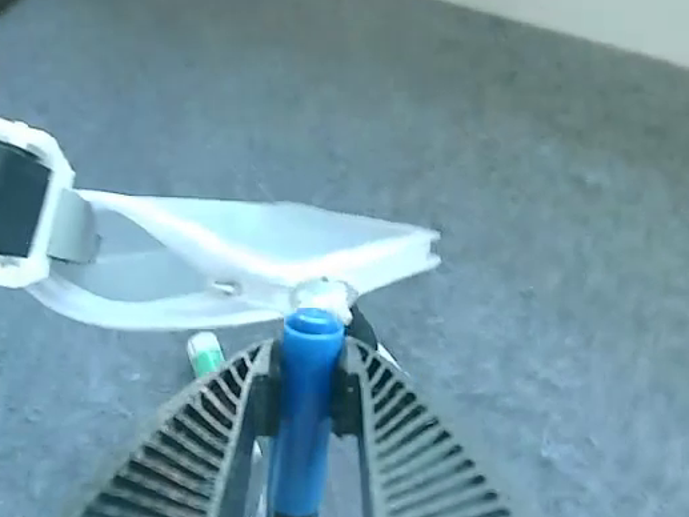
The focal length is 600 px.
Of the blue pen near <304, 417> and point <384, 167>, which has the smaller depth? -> The blue pen near <304, 417> sits closer.
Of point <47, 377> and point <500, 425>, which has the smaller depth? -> Point <500, 425> sits closer.
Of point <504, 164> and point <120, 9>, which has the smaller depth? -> Point <504, 164> sits closer.
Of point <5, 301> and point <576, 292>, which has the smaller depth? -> Point <576, 292> sits closer.
